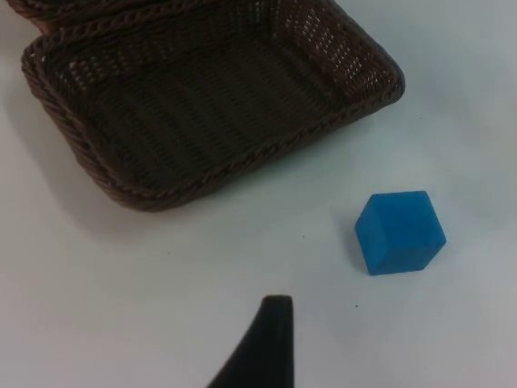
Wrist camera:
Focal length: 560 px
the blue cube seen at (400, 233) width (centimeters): 7
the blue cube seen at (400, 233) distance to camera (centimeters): 43
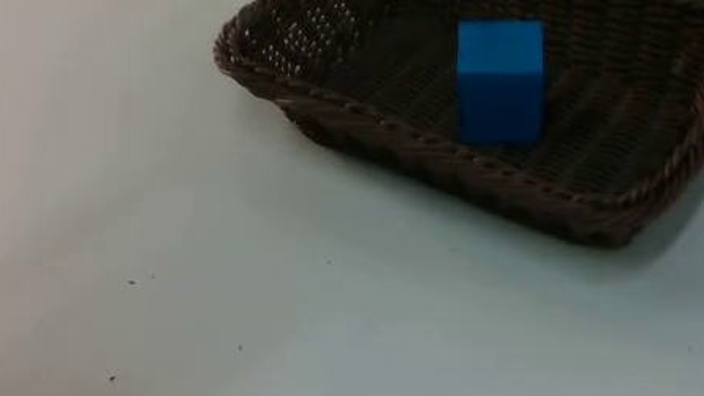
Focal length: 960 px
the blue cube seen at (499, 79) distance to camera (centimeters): 54
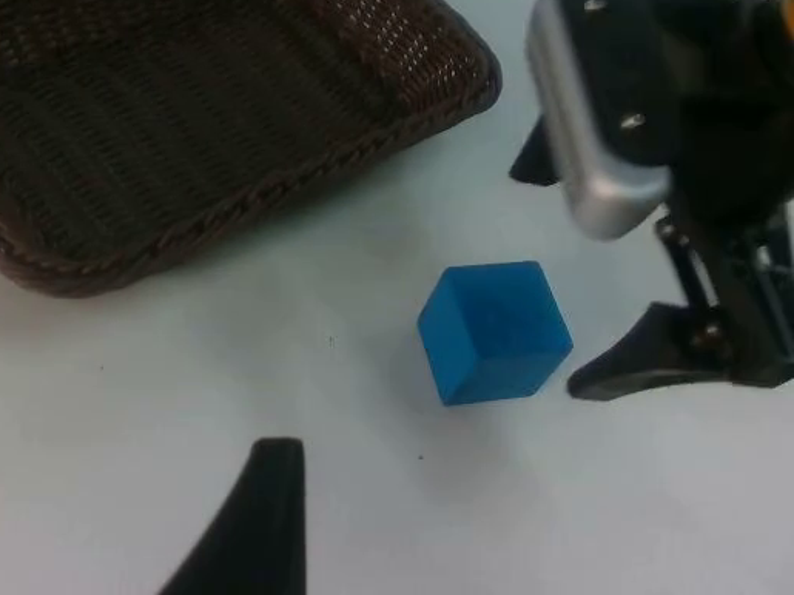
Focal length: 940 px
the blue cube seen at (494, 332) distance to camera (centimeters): 43
